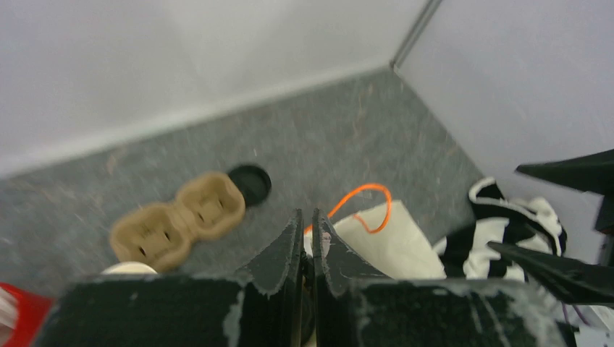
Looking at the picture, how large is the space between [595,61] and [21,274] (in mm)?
1090

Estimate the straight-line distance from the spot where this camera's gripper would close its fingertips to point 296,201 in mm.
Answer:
528

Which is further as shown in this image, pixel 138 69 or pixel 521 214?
pixel 521 214

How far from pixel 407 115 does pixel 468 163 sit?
0.213 metres

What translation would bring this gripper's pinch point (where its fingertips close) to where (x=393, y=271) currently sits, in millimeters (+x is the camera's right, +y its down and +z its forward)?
(114, 116, 283)

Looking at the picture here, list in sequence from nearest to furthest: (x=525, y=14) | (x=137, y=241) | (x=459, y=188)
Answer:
(x=137, y=241)
(x=525, y=14)
(x=459, y=188)

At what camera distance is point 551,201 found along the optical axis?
76.6 cm

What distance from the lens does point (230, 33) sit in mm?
594

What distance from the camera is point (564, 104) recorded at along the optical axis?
67.4 cm

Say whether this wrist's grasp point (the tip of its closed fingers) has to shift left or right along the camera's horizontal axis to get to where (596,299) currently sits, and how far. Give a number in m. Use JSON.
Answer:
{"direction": "right", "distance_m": 0.222}

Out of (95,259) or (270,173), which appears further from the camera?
(270,173)

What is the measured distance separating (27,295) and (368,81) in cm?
85.5

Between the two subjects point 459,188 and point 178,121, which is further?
point 459,188

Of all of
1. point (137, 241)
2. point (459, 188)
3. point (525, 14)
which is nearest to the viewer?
point (137, 241)

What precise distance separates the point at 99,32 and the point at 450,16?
789 millimetres

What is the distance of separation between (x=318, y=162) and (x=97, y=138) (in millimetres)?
462

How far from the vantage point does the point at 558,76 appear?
0.665 m

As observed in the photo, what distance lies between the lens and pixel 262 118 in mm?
755

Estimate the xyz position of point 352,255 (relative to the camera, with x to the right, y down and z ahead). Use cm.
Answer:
(1.1, 2.3, 8.8)

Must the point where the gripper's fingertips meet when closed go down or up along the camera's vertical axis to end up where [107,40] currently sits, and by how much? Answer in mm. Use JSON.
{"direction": "up", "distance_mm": 228}

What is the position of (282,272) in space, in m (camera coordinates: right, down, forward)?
(-0.007, 0.024, 0.076)

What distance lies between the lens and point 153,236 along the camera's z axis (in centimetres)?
53.7

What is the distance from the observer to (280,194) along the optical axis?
2.201ft

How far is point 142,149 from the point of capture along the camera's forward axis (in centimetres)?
64.1

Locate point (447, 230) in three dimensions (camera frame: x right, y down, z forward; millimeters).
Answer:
(321, 132, 739)

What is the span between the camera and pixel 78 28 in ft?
1.472

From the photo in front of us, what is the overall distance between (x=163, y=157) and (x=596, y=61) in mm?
881
